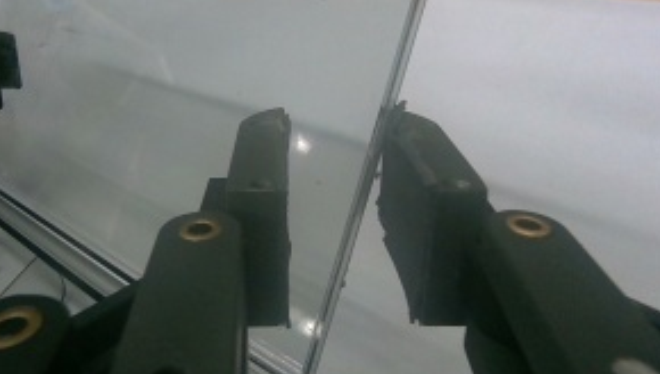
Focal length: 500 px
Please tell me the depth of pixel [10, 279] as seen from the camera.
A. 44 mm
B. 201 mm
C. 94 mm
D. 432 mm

B. 201 mm

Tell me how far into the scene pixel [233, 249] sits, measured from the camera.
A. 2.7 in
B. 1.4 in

A. 2.7 in

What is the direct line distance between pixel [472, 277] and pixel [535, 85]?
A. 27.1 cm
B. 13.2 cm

B. 13.2 cm

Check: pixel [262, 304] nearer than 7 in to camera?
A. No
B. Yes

B. Yes

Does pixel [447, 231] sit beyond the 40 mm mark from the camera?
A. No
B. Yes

B. Yes

